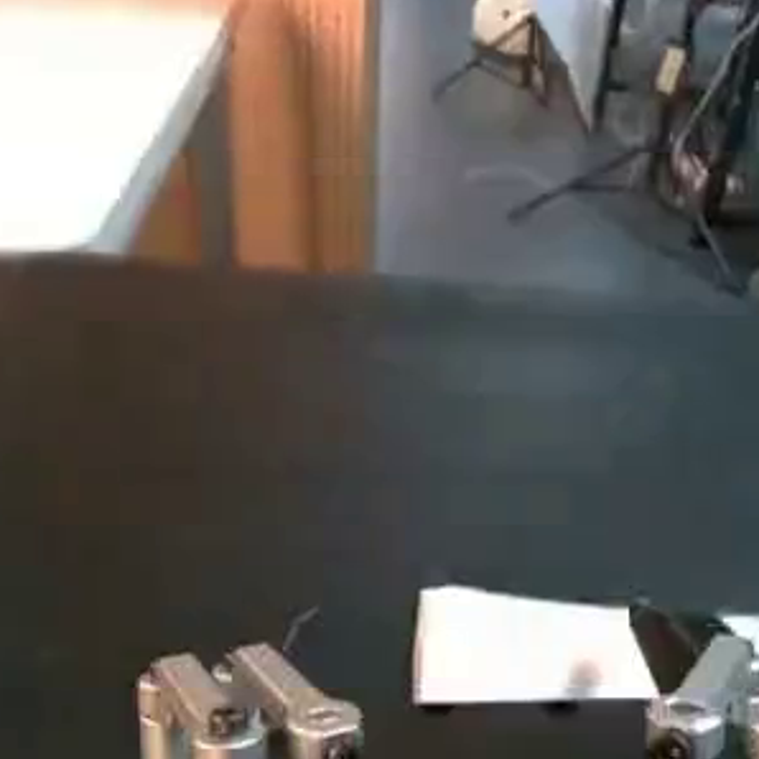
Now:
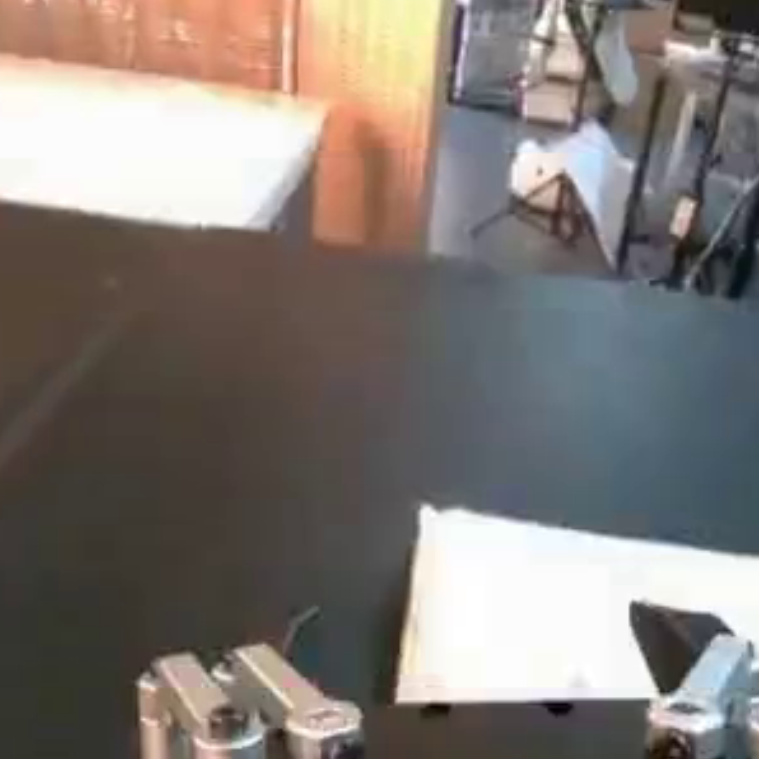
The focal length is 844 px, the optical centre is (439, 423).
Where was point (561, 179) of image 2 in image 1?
[530, 23]
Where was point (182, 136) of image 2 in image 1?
[29, 64]
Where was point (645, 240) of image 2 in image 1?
[625, 88]
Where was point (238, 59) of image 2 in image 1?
out of view
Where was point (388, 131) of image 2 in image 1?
[314, 20]
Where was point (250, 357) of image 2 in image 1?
[69, 561]
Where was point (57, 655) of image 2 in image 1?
out of view
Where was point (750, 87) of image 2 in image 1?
out of view
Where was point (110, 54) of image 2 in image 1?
out of view
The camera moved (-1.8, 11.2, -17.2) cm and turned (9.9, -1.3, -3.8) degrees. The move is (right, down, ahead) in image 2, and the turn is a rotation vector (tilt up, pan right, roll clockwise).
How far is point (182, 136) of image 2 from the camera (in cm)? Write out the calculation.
Same point in image 1: (29, 64)
Lens distortion: small
With the camera's turn undone = (29, 64) rotated by (-9.9, 1.3, 3.8) degrees = (93, 205)
Parallax in x = 93 - 182 = -89 px
Pixels from centre = 93 - 439 = -346 px
Depth = (focal length * move right - pixels from centre * move ahead) / parallax = (844 * (-1.8) - (-346) * (-17.2)) / (-89) = (-1519.2 - 5951.2) / (-89) = -7470.4 / (-89) = 83.9 cm
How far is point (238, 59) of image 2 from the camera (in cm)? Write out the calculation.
Same point in image 1: out of view, so can't triangulate
Depth: about 121.8 cm
